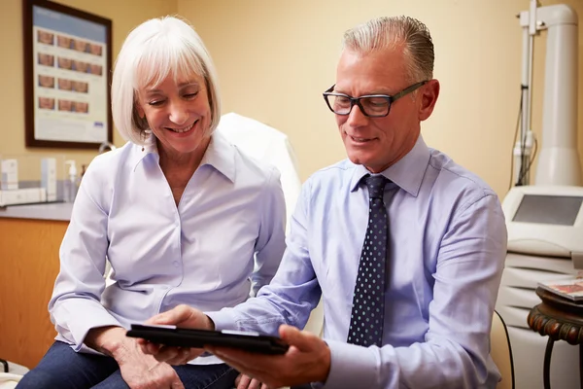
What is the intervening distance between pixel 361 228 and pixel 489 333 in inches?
13.5

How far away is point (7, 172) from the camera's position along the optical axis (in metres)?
2.62

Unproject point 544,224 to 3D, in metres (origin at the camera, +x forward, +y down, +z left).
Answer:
(2.17, 0.12, -1.03)

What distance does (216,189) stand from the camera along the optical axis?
1493mm

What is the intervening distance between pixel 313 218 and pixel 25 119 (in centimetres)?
232

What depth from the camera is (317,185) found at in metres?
1.33

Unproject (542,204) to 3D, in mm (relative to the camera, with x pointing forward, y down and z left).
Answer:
(2264, 43, -1063)

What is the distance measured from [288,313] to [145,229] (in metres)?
0.46

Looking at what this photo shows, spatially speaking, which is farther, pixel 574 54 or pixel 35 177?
pixel 35 177

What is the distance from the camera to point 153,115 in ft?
4.68

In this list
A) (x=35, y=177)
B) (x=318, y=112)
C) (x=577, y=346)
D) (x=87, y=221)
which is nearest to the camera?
(x=87, y=221)

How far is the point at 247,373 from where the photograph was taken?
89 centimetres

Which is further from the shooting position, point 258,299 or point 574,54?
point 574,54

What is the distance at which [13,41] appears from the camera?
290 cm

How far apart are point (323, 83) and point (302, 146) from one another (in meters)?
0.44

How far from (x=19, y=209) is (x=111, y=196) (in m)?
1.24

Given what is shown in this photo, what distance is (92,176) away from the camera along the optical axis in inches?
58.4

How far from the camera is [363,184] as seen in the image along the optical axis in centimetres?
124

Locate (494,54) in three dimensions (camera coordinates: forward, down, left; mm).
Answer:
(2939, -766, -1114)

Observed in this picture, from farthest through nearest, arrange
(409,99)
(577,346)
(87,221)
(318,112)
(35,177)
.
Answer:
(318,112), (35,177), (577,346), (87,221), (409,99)

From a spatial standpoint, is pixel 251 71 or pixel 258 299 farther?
pixel 251 71

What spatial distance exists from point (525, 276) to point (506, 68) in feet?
4.09

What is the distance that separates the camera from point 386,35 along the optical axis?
1095 mm
